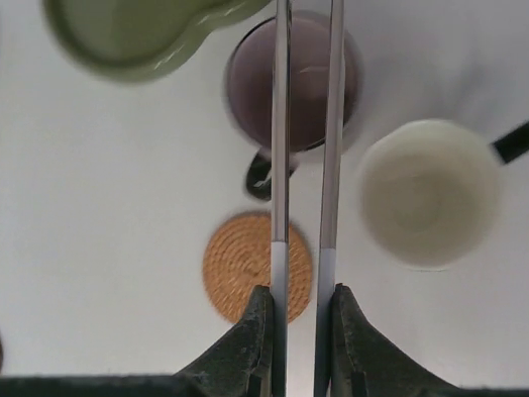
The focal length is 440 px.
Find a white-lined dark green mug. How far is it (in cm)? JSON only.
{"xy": [430, 192], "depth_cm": 23.9}
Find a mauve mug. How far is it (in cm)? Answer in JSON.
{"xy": [299, 81], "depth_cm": 34.9}
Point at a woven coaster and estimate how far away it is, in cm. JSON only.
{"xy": [244, 264], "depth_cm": 37.0}
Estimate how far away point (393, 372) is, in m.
0.077
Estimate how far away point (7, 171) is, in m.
0.413
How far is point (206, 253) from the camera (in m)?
0.378
